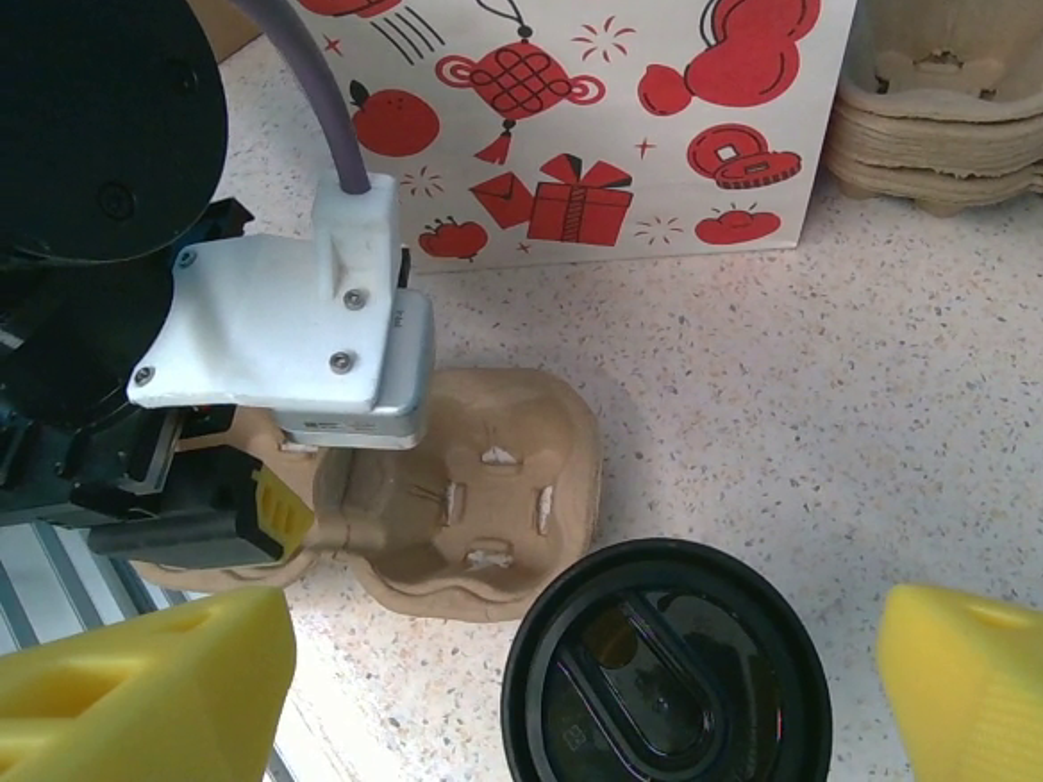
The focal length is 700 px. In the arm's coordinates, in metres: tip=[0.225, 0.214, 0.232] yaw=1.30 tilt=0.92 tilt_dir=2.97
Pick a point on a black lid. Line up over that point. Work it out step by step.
Black lid: at (665, 675)
Going straight down, the gripper lands at: (634, 661)
Gap right in the picture ≈ 0.008 m
Gap up in the picture ≈ -0.003 m
Picture right, in the arm's axes = (cos(yaw), sin(yaw)) = (cos(1.30), sin(1.30)) = (0.267, 0.964)
Picture up, in the arm's axes = (-sin(yaw), cos(yaw)) = (-0.964, 0.267)
Move = gap right × picture right + gap up × picture up = 0.008 × (0.267, 0.964) + (-0.003) × (-0.964, 0.267) = (0.005, 0.007) m
New position = tip + move = (0.225, 0.214) + (0.005, 0.007) = (0.230, 0.221) m
Length of the move = √(0.005² + 0.007²) = 0.009 m
Lined up to begin with (within 0.02 m)? 0.009 < 0.02, so yes
